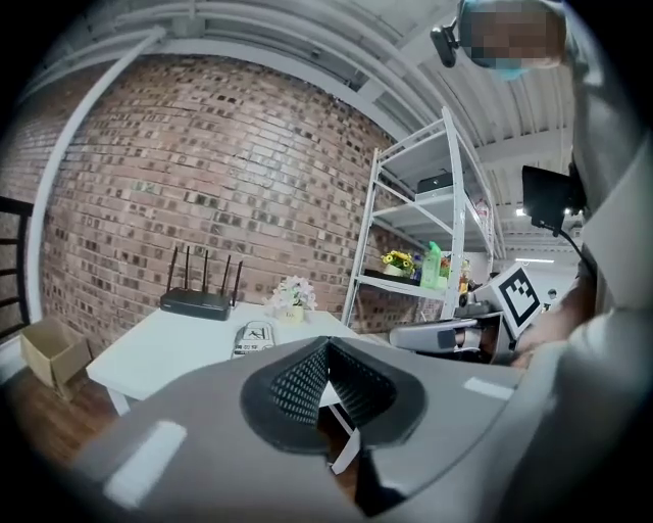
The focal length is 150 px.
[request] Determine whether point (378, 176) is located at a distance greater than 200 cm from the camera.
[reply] No
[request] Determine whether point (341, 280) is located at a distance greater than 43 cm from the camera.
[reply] Yes
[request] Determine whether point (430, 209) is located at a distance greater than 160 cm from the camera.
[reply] No
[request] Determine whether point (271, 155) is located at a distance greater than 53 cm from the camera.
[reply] Yes
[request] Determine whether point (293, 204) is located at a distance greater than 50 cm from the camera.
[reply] Yes
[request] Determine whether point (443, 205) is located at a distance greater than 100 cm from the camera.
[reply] No
